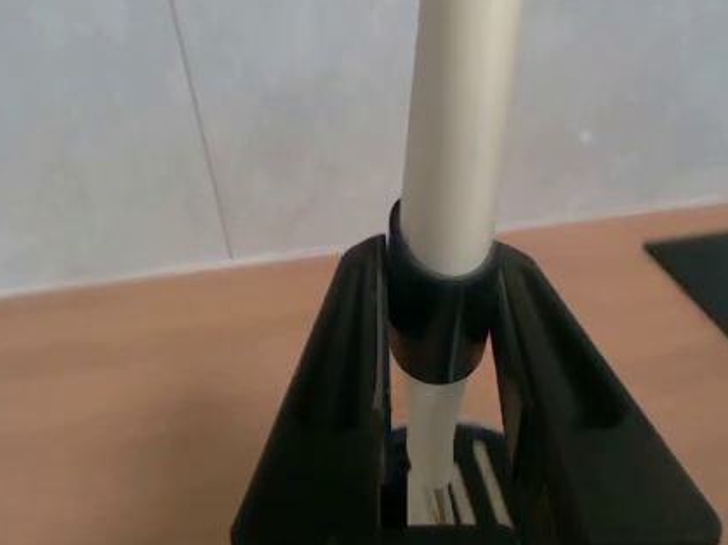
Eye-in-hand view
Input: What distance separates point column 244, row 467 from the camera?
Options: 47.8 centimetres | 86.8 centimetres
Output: 47.8 centimetres
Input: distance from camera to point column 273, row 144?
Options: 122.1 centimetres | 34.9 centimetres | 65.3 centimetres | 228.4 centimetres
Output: 65.3 centimetres
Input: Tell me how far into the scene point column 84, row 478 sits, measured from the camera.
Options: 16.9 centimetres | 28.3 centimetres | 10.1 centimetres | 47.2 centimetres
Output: 47.2 centimetres
